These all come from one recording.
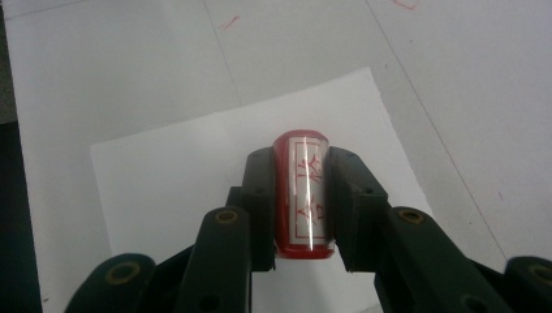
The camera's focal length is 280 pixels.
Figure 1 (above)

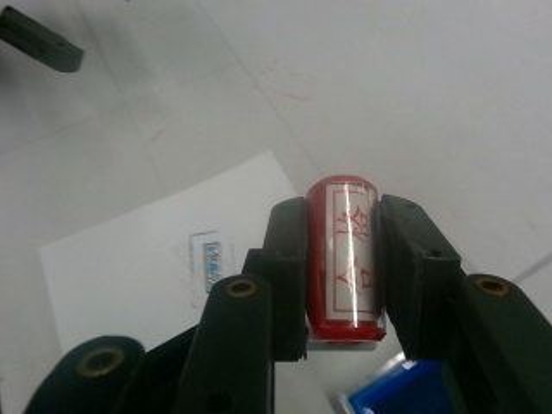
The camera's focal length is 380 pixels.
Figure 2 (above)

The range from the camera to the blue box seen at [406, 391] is 15.8 cm.
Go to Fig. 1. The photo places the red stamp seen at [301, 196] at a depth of 8.9 cm.
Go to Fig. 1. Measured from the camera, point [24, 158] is 13.3 cm away.
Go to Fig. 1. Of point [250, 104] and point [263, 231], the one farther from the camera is point [250, 104].
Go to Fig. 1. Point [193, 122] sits 14.1 cm from the camera.
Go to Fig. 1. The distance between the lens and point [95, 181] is 13.1 cm.
